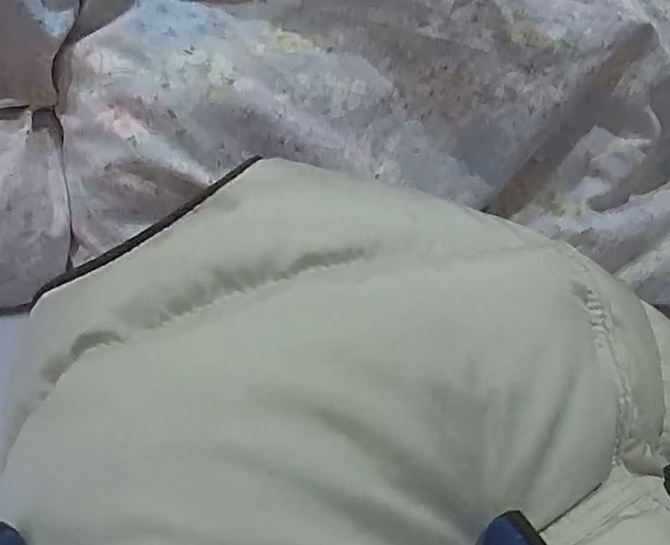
| Euclidean the point at (x=419, y=124)–the point at (x=4, y=170) (inches) | 9 |
| depth margin the point at (x=419, y=124) over the point at (x=376, y=497) (inches) | 9 |
| d(the point at (x=542, y=292), the point at (x=30, y=281)) (inches) | 10 |
